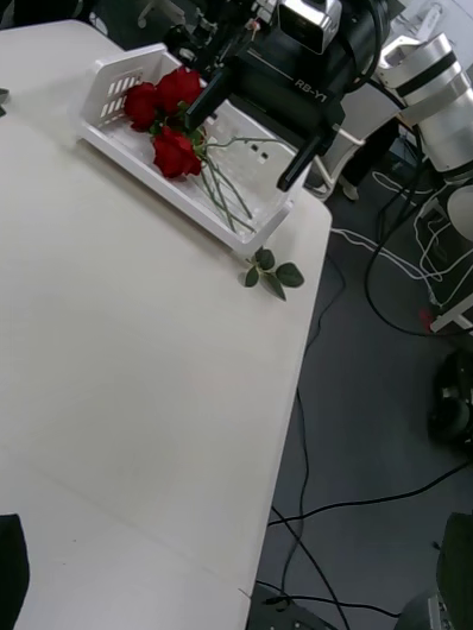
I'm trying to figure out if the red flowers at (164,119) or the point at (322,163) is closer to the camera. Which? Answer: The red flowers at (164,119).
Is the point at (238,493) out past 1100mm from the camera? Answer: no
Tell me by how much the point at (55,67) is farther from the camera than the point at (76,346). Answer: Around 322mm deeper.
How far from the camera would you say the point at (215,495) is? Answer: 494mm or so.
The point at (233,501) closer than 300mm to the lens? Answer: no
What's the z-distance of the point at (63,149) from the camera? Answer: Roughly 698mm.
